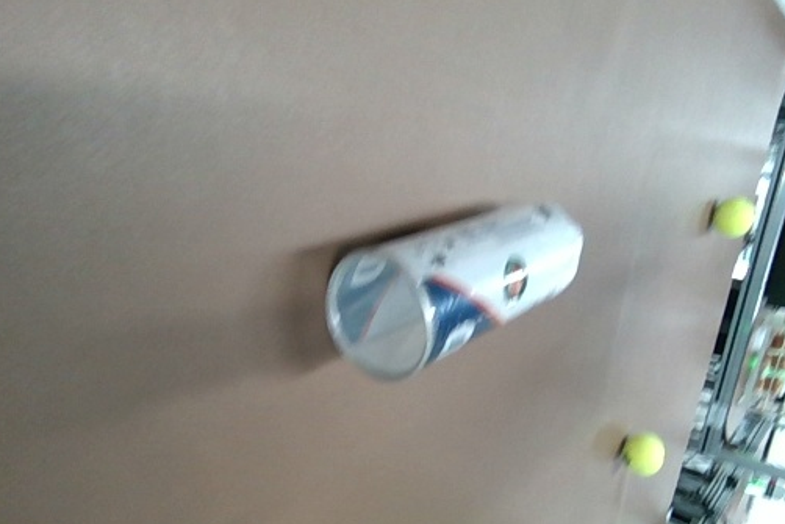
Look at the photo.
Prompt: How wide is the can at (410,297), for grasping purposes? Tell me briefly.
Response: Around 0.070 m across.

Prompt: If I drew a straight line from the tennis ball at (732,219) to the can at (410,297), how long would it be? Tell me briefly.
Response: 0.970 m

